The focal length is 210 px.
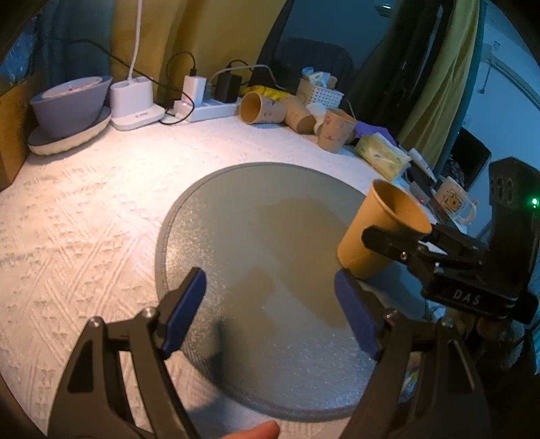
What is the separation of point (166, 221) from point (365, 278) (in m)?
0.20

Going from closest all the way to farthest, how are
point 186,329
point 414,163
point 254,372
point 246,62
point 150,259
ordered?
point 186,329 < point 254,372 < point 150,259 < point 246,62 < point 414,163

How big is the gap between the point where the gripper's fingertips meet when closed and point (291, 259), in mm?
57

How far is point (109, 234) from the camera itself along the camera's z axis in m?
0.14

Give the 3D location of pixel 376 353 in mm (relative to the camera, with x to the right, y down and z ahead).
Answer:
(42, 53, 61)

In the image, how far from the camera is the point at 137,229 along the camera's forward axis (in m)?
0.16

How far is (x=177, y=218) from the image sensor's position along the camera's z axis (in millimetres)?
179

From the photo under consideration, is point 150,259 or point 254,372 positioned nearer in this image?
point 254,372

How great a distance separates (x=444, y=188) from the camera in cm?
39.2

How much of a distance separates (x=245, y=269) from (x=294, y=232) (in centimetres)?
6.9

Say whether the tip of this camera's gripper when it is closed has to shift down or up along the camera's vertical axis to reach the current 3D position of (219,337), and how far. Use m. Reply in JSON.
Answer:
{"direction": "down", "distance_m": 0.045}

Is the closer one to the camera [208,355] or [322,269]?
[208,355]

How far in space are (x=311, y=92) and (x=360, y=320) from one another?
52.4cm

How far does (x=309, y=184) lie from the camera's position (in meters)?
0.28

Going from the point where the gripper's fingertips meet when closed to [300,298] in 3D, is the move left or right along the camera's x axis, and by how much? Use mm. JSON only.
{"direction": "right", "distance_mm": 25}

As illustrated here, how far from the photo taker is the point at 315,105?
1.477ft

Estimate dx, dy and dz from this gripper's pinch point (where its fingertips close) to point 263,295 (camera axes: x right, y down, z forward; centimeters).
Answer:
(-0.4, 2.4, 2.0)

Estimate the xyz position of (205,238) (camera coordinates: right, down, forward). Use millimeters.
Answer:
(-55, 18, 174)

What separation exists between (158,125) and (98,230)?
24.6 centimetres

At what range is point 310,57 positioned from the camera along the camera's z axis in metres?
0.54

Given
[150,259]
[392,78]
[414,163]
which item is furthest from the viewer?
[392,78]

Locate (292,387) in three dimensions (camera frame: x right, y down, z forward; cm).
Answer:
(1.5, 11.3, 10.4)

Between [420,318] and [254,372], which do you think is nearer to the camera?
[254,372]

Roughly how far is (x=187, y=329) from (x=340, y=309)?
0.416 feet

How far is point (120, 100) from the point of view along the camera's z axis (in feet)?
0.82

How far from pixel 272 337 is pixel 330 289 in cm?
6.9

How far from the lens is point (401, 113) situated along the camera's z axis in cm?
84.9
